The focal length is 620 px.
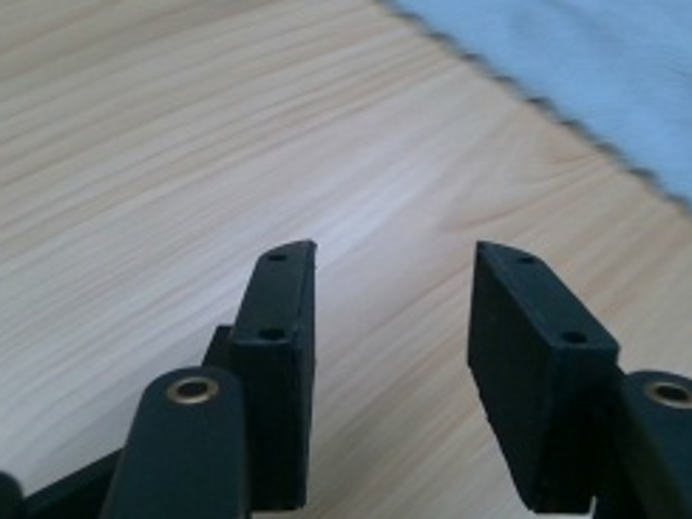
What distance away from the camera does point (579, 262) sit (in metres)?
0.169

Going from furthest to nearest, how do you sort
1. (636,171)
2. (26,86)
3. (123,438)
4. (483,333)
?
(636,171) → (26,86) → (123,438) → (483,333)

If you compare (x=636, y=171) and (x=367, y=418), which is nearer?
(x=367, y=418)

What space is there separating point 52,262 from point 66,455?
0.149 ft

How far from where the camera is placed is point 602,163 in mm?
192

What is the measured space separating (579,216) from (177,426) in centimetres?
14.7

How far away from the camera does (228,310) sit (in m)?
0.143

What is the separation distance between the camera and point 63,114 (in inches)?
6.49

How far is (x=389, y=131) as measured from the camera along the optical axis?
18.3 centimetres

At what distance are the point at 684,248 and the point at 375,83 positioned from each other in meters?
0.104

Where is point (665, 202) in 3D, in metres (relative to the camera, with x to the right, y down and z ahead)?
(0.097, -0.017, 0.188)

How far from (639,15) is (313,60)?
0.137 metres

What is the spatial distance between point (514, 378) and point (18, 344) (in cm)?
10.4

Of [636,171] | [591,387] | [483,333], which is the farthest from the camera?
[636,171]

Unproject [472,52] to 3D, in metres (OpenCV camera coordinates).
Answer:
(0.043, -0.070, 0.210)

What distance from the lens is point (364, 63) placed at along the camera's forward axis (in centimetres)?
19.7

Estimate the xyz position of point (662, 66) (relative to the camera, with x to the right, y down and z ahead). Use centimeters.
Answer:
(11.5, -7.0, 22.5)

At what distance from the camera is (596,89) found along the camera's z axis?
0.688 ft

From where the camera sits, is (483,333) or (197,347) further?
(197,347)

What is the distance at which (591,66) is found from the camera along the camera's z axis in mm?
217

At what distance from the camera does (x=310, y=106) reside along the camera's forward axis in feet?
0.599

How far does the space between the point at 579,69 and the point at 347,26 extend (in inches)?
3.23

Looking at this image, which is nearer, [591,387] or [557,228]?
[591,387]
